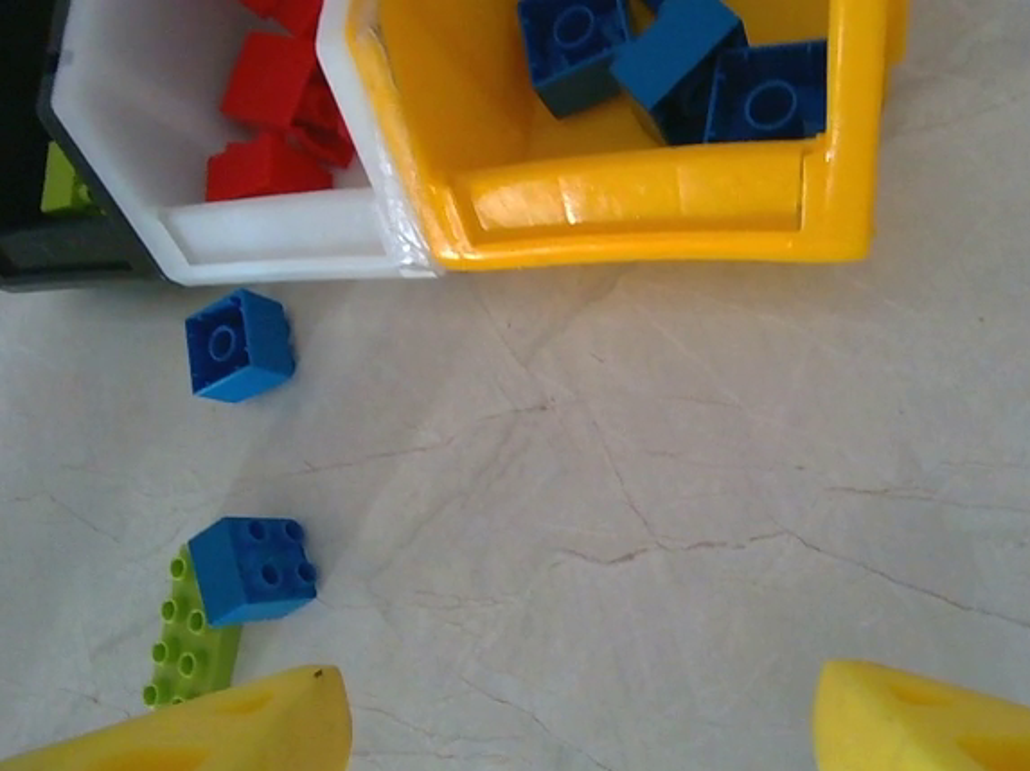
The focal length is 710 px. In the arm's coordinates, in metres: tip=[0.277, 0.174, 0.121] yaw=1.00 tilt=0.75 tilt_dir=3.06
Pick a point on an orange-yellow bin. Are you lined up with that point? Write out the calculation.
Orange-yellow bin: at (513, 187)
Spot straight below the gripper: (738, 632)
Offset right in the picture ≈ -0.043 m
Offset up in the picture ≈ 0.116 m
Picture right, in the arm's axes = (cos(yaw), sin(yaw)) = (cos(1.00), sin(1.00)) = (0.540, 0.841)
Picture up, in the arm's axes = (-sin(yaw), cos(yaw)) = (-0.841, 0.540)
Move = offset right · picture right + offset up · picture up = -0.043 · (0.540, 0.841) + 0.116 · (-0.841, 0.540) = (-0.121, 0.026) m
Goal = tip + move = (0.277, 0.174) + (-0.121, 0.026) = (0.156, 0.200) m
Length of the move = √((-0.121)² + 0.026²) = 0.124 m
Lined up (within 0.02 m)? 0.124 ≥ 0.02, so no
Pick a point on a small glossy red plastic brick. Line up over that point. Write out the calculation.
Small glossy red plastic brick: at (265, 166)
Spot straight below the gripper: (738, 632)
Offset right in the picture ≈ -0.148 m
Offset up in the picture ≈ 0.156 m
Picture right, in the arm's axes = (cos(yaw), sin(yaw)) = (cos(1.00), sin(1.00)) = (0.540, 0.841)
Picture up, in the arm's axes = (-sin(yaw), cos(yaw)) = (-0.841, 0.540)
Move = offset right · picture right + offset up · picture up = -0.148 · (0.540, 0.841) + 0.156 · (-0.841, 0.540) = (-0.211, -0.040) m
Goal = tip + move = (0.277, 0.174) + (-0.211, -0.040) = (0.066, 0.134) m
Length of the move = √((-0.211)² + (-0.040)²) = 0.215 m
Lined up already (within 0.02 m)? 0.215 ≥ 0.02, so no
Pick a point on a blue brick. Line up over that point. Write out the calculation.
Blue brick: at (241, 358)
Spot straight below the gripper: (738, 632)
Offset right in the picture ≈ -0.172 m
Offset up in the picture ≈ 0.094 m
Picture right, in the arm's axes = (cos(yaw), sin(yaw)) = (cos(1.00), sin(1.00)) = (0.540, 0.841)
Picture up, in the arm's axes = (-sin(yaw), cos(yaw)) = (-0.841, 0.540)
Move = offset right · picture right + offset up · picture up = -0.172 · (0.540, 0.841) + 0.094 · (-0.841, 0.540) = (-0.172, -0.094) m
Goal = tip + move = (0.277, 0.174) + (-0.172, -0.094) = (0.105, 0.080) m
Length of the move = √((-0.172)² + (-0.094)²) = 0.196 m
Lined up already (within 0.02 m)? 0.196 ≥ 0.02, so no
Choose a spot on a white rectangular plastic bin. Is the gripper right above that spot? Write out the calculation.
White rectangular plastic bin: at (146, 63)
Spot straight below the gripper: (738, 632)
Offset right in the picture ≈ -0.177 m
Offset up in the picture ≈ 0.187 m
Picture right, in the arm's axes = (cos(yaw), sin(yaw)) = (cos(1.00), sin(1.00)) = (0.540, 0.841)
Picture up, in the arm's axes = (-sin(yaw), cos(yaw)) = (-0.841, 0.540)
Move = offset right · picture right + offset up · picture up = -0.177 · (0.540, 0.841) + 0.187 · (-0.841, 0.540) = (-0.253, -0.048) m
Goal = tip + move = (0.277, 0.174) + (-0.253, -0.048) = (0.024, 0.126) m
Length of the move = √((-0.253)² + (-0.048)²) = 0.258 m
Lined up (within 0.02 m)? 0.258 ≥ 0.02, so no
